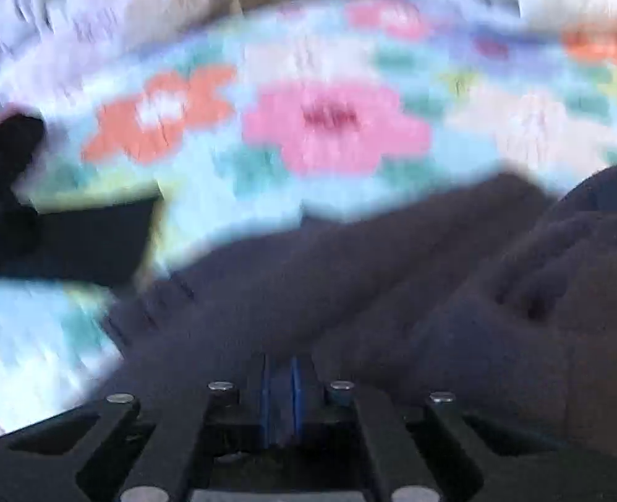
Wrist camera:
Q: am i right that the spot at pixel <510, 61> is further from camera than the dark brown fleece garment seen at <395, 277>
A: yes
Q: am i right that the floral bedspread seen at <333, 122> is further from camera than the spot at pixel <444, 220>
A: yes
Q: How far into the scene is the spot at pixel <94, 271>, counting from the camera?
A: roughly 30.3 centimetres
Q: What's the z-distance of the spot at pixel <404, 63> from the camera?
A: roughly 46.6 centimetres
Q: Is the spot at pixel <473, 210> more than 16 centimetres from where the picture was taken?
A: yes
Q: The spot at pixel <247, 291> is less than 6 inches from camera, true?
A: no
